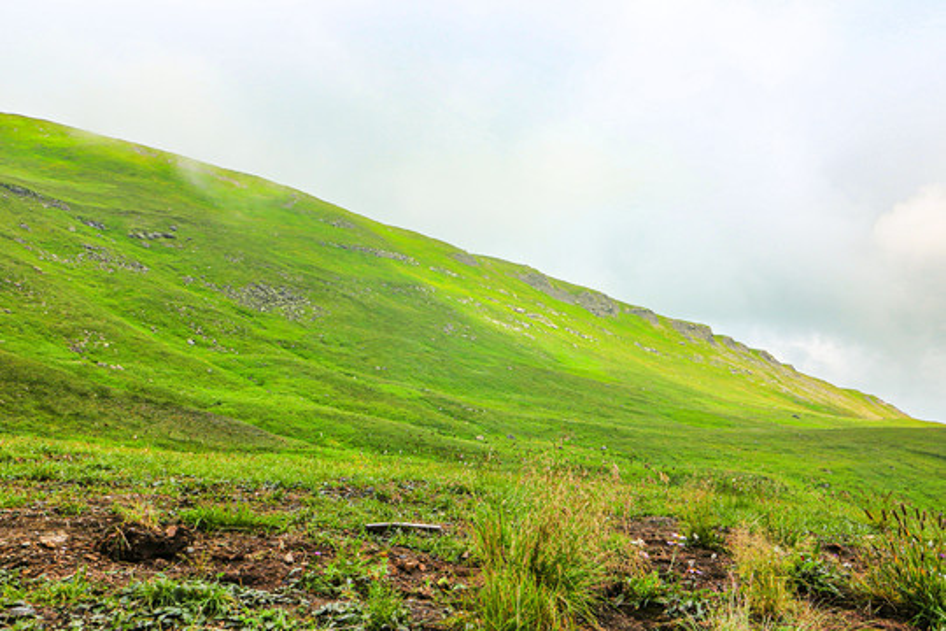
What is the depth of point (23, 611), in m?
5.164
